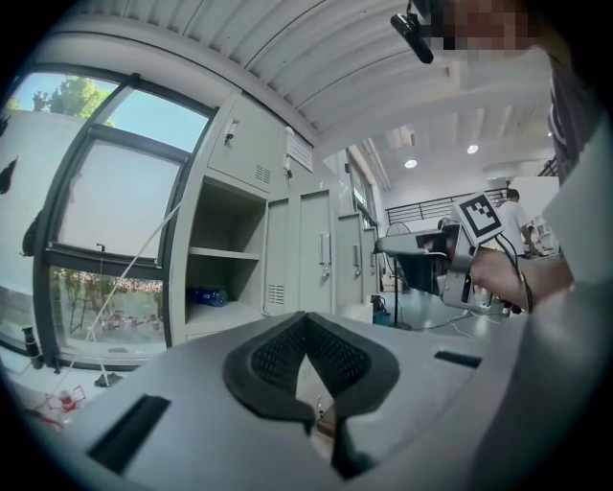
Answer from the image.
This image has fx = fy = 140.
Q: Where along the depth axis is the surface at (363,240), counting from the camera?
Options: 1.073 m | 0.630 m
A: 0.630 m
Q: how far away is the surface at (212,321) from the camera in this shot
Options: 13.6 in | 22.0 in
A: 13.6 in
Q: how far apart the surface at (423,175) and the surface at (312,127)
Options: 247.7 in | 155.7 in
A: 247.7 in
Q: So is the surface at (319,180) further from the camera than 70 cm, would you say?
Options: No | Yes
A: Yes
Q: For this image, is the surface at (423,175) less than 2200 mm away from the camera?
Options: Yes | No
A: No
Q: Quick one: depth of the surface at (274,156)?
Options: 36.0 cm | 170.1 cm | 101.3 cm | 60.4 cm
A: 60.4 cm
